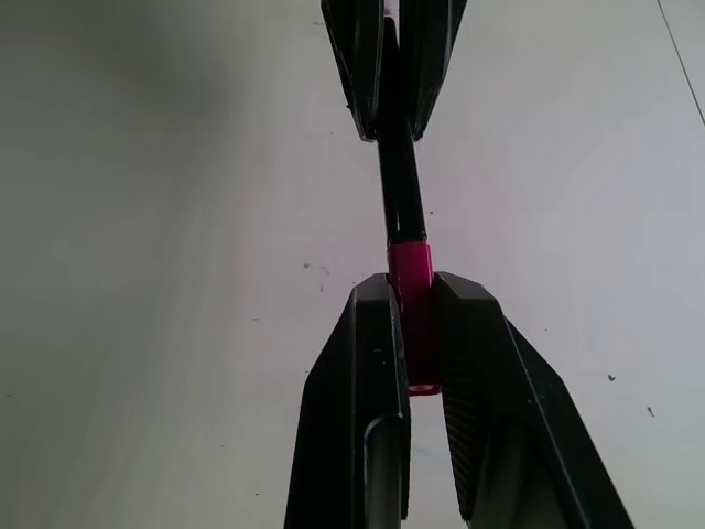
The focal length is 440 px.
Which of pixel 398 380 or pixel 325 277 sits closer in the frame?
pixel 398 380

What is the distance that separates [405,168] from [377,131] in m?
0.013

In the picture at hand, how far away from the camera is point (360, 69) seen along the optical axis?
0.101 meters

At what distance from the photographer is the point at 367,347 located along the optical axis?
0.068 metres

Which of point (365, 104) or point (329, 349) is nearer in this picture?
point (329, 349)

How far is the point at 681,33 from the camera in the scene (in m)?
0.313

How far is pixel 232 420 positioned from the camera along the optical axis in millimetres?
129

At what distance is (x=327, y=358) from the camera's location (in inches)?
2.72

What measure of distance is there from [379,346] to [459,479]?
0.030 meters

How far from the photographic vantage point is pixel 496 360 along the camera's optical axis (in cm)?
6.6

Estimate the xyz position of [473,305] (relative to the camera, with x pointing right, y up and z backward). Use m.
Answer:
(0.022, -0.007, -0.075)

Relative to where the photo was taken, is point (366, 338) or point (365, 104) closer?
point (366, 338)

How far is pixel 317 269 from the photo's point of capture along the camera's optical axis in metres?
0.159

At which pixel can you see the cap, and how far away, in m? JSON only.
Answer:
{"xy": [412, 277], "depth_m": 0.094}

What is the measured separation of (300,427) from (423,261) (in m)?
0.048

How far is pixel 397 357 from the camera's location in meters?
0.066

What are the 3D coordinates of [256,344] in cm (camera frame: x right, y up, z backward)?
(-2.9, -2.6, -14.1)

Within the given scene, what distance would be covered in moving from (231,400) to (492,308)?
0.089 meters
